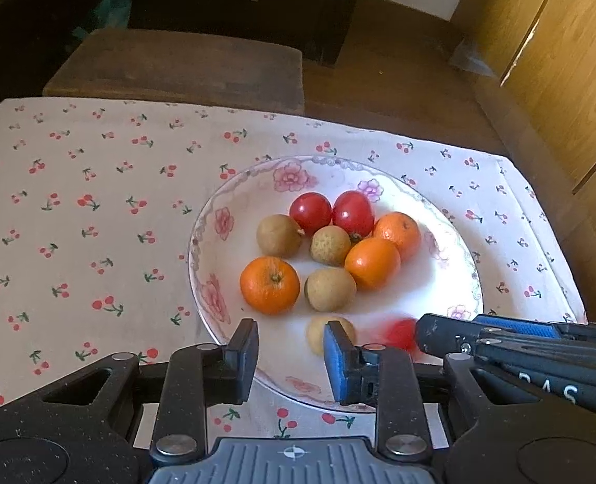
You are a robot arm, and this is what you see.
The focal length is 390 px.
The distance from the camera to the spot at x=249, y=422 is 0.191 m.
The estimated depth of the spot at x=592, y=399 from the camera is 0.068 m.
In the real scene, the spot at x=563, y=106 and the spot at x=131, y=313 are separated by 0.937 m, point to point.
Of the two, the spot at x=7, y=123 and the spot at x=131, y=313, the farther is the spot at x=7, y=123.
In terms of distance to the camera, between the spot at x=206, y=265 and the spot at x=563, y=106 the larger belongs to the spot at x=563, y=106.
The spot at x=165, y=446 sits 0.060 m from the camera.
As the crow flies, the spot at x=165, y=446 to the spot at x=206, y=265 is 0.159 m.
